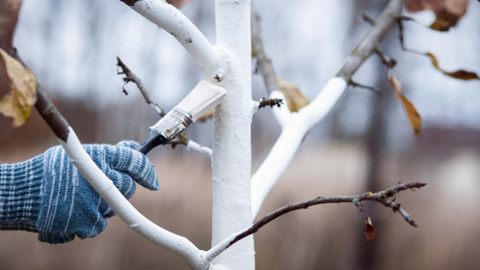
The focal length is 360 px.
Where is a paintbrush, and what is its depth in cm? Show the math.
Pixel: (183, 114)
Edge pixels: (138, 151), (219, 86)
Apparent size = √((219 - 138)² + (151 - 86)²) = 104 px
True size ≈ 12.4 cm
Distance from the camera = focal length · true size / apparent size = 360 · 12.4 / 104 = 42.9 cm
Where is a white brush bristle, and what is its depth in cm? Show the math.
Pixel: (202, 99)
Edge pixels: (184, 109), (221, 87)
Apparent size = √((221 - 184)² + (109 - 87)²) = 43 px
True size ≈ 5.3 cm
Distance from the camera = focal length · true size / apparent size = 360 · 5.3 / 43 = 44.4 cm
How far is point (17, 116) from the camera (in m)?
0.269
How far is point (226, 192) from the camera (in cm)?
49.4
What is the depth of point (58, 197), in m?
0.418
